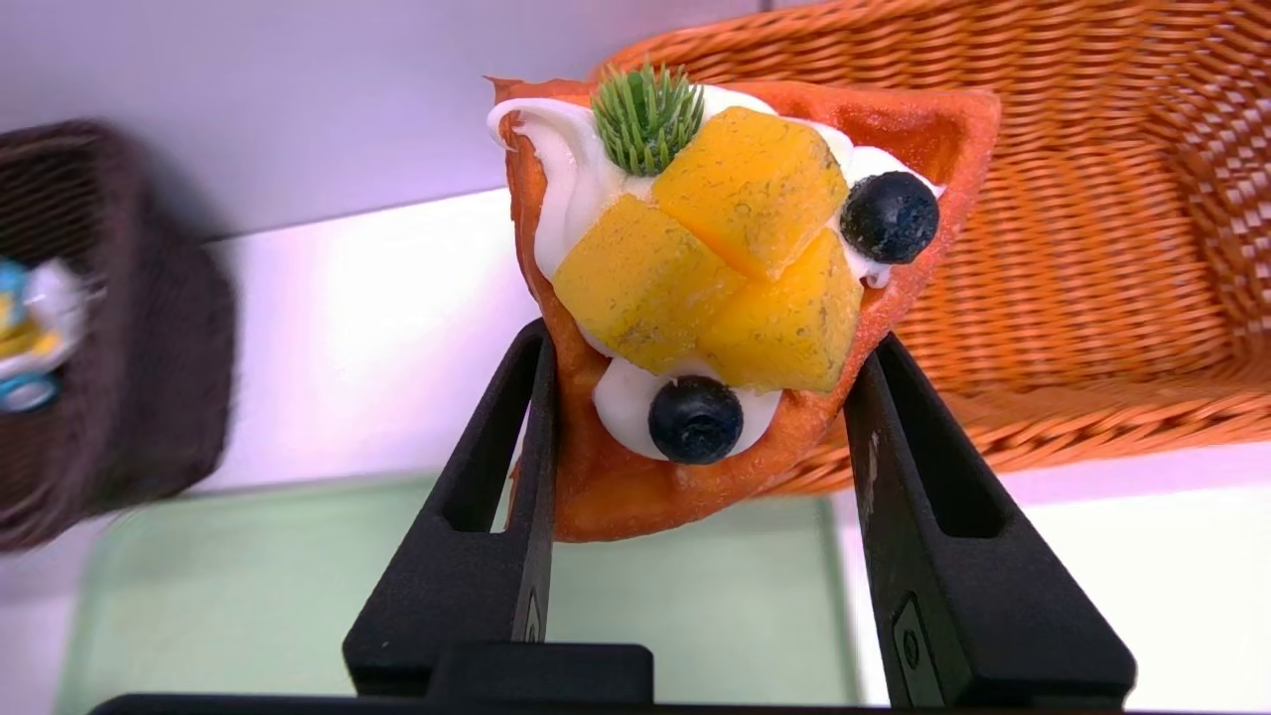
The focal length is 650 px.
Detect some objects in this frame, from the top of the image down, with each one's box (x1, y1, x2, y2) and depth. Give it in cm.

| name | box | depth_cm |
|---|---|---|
| orange wicker basket | [606, 0, 1271, 471] | 28.9 |
| dark brown basket | [0, 122, 235, 551] | 28.8 |
| colorful plastic toy | [0, 259, 85, 413] | 35.1 |
| green tray | [56, 479, 857, 715] | 32.1 |

